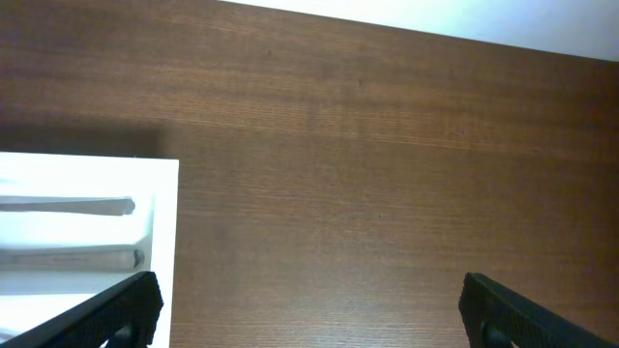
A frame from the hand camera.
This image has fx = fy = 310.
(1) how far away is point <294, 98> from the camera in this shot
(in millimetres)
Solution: 358 millimetres.
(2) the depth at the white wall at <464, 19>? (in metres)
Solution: 0.373 metres.
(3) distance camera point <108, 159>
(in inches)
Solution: 10.5 inches.
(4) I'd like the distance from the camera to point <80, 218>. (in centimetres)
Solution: 30.3 centimetres.
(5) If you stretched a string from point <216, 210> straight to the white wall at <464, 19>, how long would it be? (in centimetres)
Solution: 36.3 centimetres.
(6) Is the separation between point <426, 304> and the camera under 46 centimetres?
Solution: Yes.
